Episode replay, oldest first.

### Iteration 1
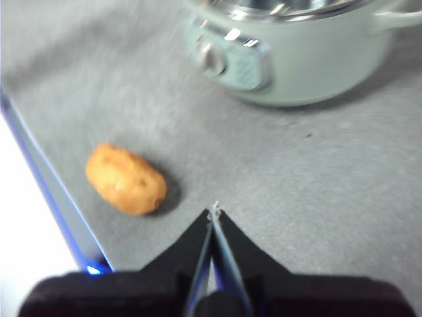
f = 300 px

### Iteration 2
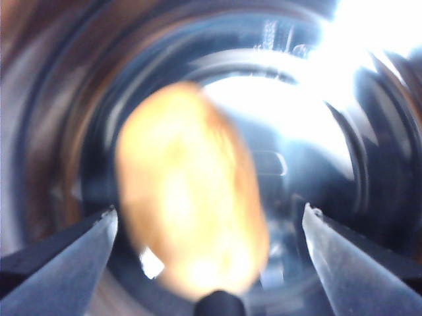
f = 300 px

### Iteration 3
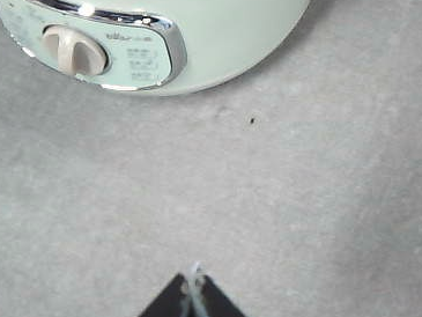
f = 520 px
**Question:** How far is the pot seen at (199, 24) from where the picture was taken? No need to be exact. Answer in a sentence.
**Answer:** From the lens, the pot seen at (199, 24) is about 30 cm away.

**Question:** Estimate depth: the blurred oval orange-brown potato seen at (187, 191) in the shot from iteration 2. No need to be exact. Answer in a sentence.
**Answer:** As far as I can tell, the blurred oval orange-brown potato seen at (187, 191) in the shot from iteration 2 is 12 cm from the camera.

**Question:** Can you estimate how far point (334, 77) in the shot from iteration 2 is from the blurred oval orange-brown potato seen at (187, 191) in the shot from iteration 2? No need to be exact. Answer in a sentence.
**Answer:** The real-world distance between the blurred oval orange-brown potato seen at (187, 191) in the shot from iteration 2 and point (334, 77) in the shot from iteration 2 is approximately 12 cm.

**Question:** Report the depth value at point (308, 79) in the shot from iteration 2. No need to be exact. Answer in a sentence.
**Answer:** Point (308, 79) in the shot from iteration 2 appears at a camera distance of 18 cm.

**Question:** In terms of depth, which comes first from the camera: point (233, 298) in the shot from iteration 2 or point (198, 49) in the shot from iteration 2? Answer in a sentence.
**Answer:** Depth-wise, of point (233, 298) in the shot from iteration 2 and point (198, 49) in the shot from iteration 2, the nearer is point (233, 298) in the shot from iteration 2.

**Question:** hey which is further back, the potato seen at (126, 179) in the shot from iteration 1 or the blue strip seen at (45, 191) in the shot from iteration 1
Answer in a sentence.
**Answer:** Of the potato seen at (126, 179) in the shot from iteration 1 and the blue strip seen at (45, 191) in the shot from iteration 1, the more remote from the camera is the blue strip.

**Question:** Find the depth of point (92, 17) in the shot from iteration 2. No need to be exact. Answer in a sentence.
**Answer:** The distance from the camera to point (92, 17) in the shot from iteration 2 is 13 cm.

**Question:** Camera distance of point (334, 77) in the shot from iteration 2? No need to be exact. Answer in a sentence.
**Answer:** The depth of point (334, 77) in the shot from iteration 2 is 18 cm.

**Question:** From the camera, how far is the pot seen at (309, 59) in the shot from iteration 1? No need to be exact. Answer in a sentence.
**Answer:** The range from the camera to the pot seen at (309, 59) in the shot from iteration 1 is 28 cm.

